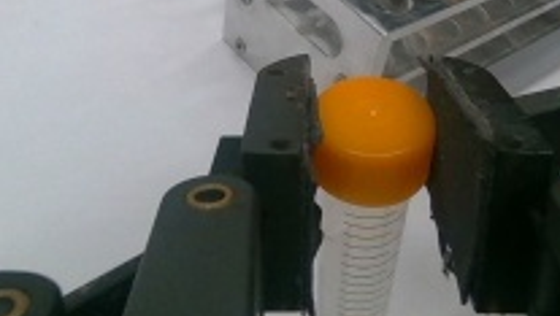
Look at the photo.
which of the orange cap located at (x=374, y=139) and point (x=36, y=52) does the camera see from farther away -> That's point (x=36, y=52).
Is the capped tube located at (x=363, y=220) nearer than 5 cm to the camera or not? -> no
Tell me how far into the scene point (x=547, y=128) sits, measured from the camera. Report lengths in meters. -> It's 0.145 m away.
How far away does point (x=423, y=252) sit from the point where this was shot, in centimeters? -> I'd say 24.2 cm.
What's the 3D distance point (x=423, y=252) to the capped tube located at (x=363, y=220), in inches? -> approx 6.3 in
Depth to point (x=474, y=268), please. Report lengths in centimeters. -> Approximately 7.9 cm.
